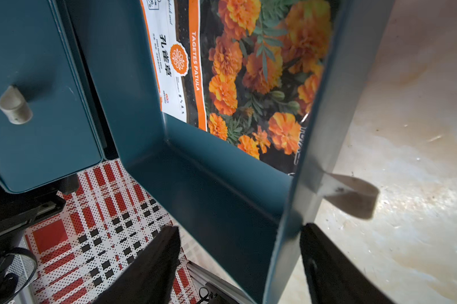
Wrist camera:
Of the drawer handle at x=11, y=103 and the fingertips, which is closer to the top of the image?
the drawer handle at x=11, y=103
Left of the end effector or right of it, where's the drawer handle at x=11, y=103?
left
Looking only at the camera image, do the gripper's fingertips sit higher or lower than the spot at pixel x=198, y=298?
higher
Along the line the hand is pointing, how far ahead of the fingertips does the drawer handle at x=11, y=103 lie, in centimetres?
~6.1 centimetres
